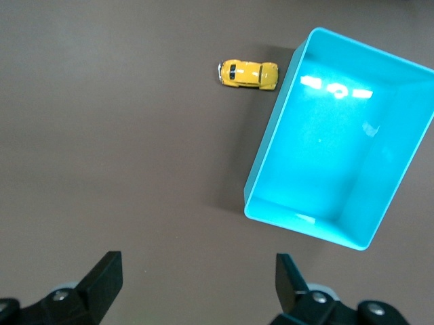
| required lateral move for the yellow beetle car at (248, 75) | right |
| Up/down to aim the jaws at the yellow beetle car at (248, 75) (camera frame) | up |
